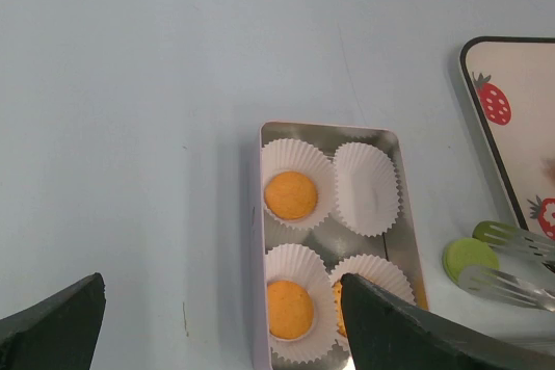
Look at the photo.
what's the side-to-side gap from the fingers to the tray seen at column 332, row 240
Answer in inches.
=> 3.3 right
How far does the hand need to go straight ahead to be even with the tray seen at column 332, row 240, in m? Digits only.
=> 0.116
